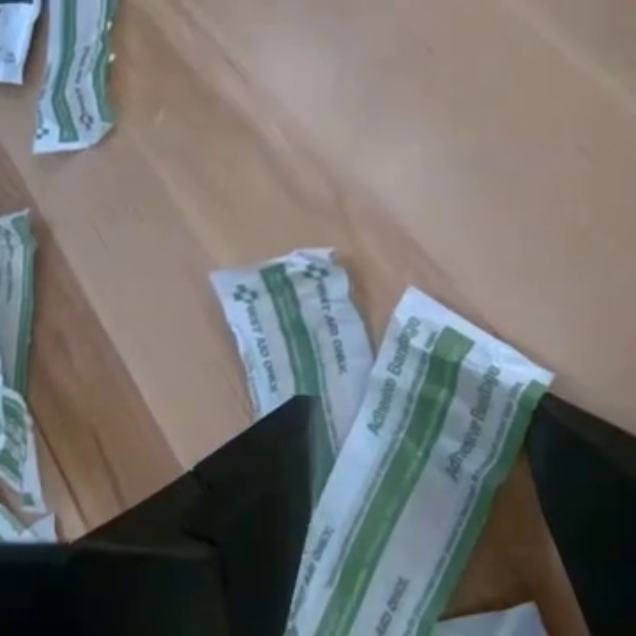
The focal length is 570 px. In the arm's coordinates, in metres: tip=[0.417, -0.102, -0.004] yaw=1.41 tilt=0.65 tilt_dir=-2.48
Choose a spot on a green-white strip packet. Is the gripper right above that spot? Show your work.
Green-white strip packet: at (423, 463)
Spot straight below the gripper: (446, 412)
Error right in the picture: about -0.005 m
Error up in the picture: about -0.010 m
Picture right, in the arm's axes = (cos(yaw), sin(yaw)) = (cos(1.41), sin(1.41)) = (0.160, 0.987)
Picture up, in the arm's axes = (-sin(yaw), cos(yaw)) = (-0.987, 0.160)
Move = error right * picture right + error up * picture up = -0.005 * (0.160, 0.987) + (-0.010) * (-0.987, 0.160) = (0.009, -0.007) m
Target = tip + move = (0.417, -0.102) + (0.009, -0.007) = (0.426, -0.109) m
Distance to move = sqrt(0.009^2 + (-0.007)^2) = 0.011 m
Lined up (within 0.02 m)? 0.011 < 0.02, so yes
